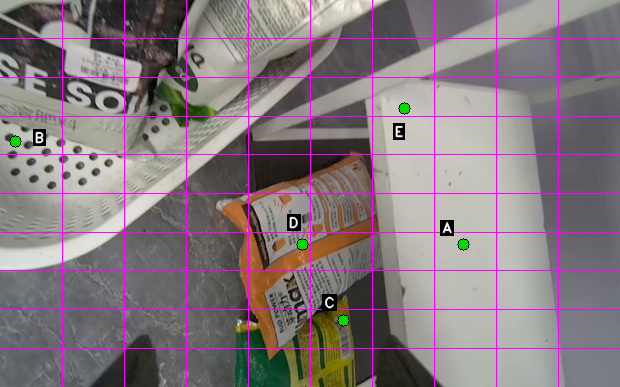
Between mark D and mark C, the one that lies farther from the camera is mark C.
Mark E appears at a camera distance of 201 mm.
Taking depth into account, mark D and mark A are 126 mm apart.
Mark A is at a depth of 229 mm.
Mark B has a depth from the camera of 201 mm.
